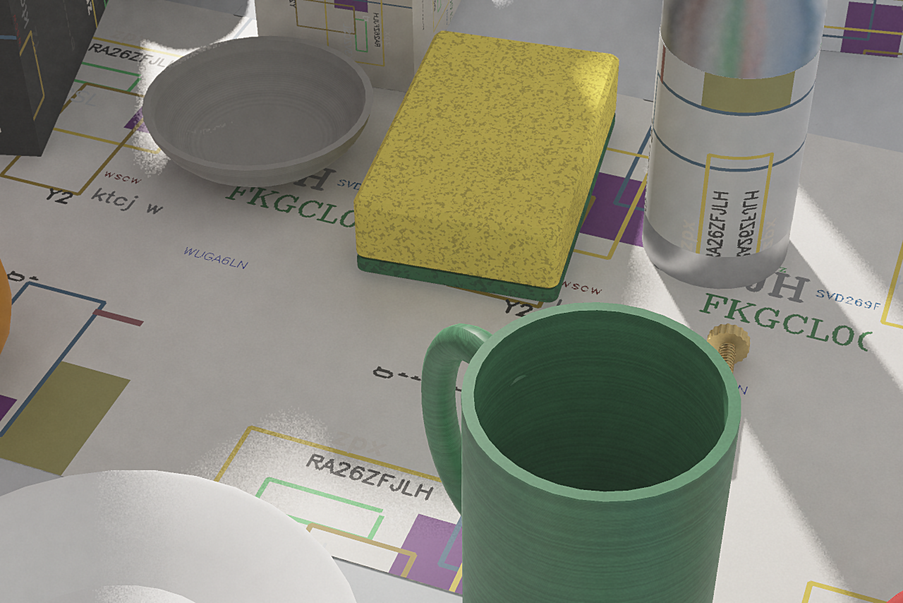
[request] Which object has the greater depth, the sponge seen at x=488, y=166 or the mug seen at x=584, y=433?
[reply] The sponge
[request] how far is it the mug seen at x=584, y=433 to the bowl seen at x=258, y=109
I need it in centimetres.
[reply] 27.0 centimeters
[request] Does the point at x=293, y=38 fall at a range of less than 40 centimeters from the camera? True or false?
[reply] False
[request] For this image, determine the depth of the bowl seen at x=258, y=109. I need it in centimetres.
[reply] 68.0 centimeters
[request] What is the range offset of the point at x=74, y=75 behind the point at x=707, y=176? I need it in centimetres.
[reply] 12.9 centimeters
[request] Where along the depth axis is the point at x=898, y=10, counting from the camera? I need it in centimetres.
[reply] 69.7 centimeters
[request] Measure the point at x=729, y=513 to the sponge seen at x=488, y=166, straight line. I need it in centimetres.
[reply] 15.6 centimeters
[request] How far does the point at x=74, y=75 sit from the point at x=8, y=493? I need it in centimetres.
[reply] 24.4 centimeters
